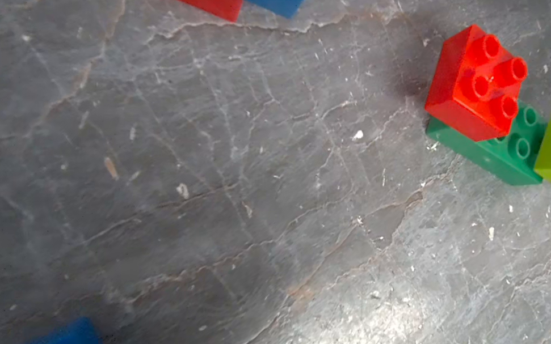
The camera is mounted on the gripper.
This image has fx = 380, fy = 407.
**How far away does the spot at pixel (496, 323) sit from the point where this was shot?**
17 cm

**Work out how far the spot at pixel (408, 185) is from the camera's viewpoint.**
17 cm

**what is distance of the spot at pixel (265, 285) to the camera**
15 cm

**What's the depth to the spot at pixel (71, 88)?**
14 cm

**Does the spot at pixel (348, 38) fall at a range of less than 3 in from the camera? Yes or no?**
no

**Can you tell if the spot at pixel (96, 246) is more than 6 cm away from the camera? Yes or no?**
yes

